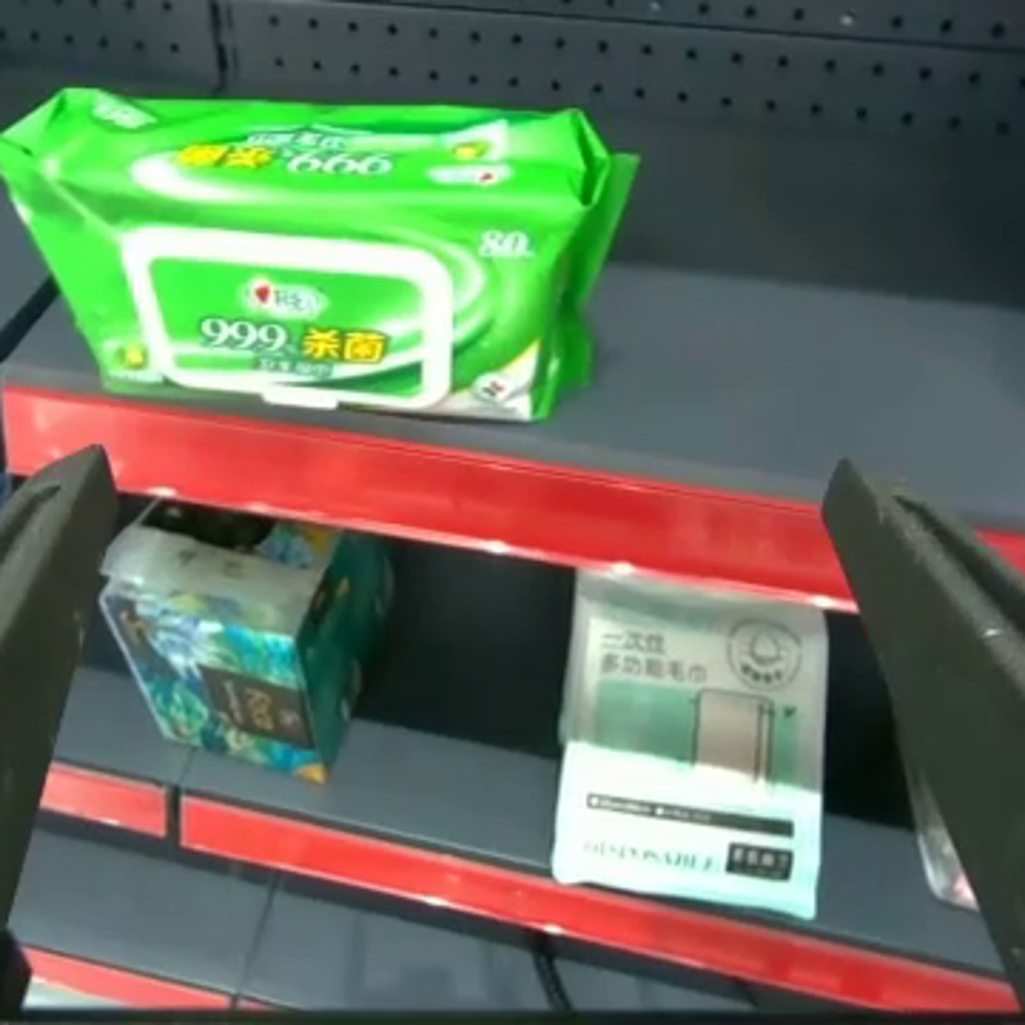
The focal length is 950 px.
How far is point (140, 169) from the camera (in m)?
0.30
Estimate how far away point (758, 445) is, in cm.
35.5
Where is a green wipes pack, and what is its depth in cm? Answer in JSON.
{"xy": [323, 257], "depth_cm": 30.3}
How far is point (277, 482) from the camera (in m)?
0.37
